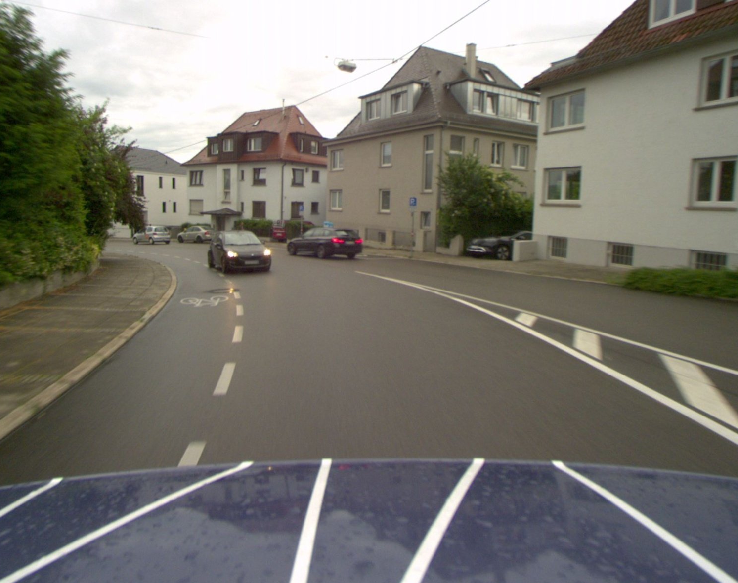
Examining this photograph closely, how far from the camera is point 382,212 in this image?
29601mm

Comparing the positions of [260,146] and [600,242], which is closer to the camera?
[600,242]

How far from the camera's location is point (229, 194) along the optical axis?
4198 cm

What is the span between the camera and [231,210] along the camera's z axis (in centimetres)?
4153

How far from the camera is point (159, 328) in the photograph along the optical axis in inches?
299

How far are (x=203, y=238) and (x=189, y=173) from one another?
12333 mm

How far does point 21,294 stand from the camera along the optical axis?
314 inches

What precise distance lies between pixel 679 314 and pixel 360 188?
23914 mm

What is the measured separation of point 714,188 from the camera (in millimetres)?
15123

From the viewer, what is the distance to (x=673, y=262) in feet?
50.5

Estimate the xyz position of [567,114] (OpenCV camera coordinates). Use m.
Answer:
(7.94, -7.21, 18.34)

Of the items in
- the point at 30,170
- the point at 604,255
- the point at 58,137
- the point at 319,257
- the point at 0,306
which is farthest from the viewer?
the point at 319,257

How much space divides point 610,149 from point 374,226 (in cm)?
1592

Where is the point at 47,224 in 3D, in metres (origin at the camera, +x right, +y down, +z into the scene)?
(-7.41, -1.51, 9.55)

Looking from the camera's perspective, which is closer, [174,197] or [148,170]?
[148,170]

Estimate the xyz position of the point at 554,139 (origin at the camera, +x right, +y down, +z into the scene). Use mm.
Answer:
(7551, -6333, 18782)

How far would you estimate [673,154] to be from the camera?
48.9ft

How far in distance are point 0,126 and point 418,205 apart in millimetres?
22846

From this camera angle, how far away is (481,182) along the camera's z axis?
21548 mm

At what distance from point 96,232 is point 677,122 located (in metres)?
19.4

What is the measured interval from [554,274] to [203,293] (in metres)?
12.0

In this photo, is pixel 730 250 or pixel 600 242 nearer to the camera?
pixel 730 250

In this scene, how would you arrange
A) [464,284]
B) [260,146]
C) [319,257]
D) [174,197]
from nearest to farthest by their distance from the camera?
[464,284]
[319,257]
[260,146]
[174,197]
